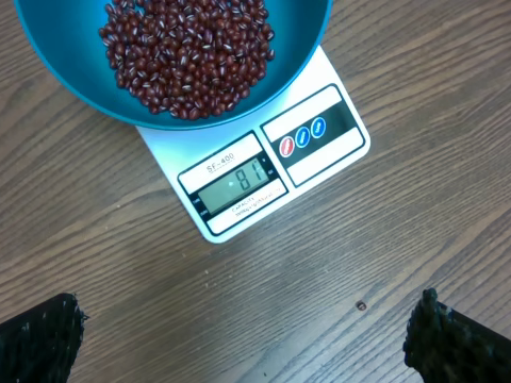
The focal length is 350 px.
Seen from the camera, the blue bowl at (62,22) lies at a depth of 20.5 centimeters.
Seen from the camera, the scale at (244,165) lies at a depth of 26.3 centimeters.
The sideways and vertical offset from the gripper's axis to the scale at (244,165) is 0.5 centimeters left and 2.5 centimeters down.
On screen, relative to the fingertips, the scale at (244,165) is higher.
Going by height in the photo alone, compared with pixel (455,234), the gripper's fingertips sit lower.
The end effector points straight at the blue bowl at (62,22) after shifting 11.3 centimeters left and 7.3 centimeters up.
